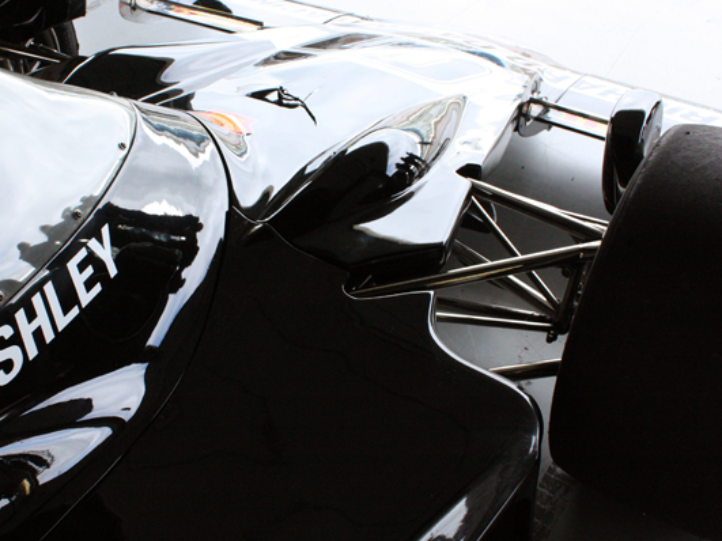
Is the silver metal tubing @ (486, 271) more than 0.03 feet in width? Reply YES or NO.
YES

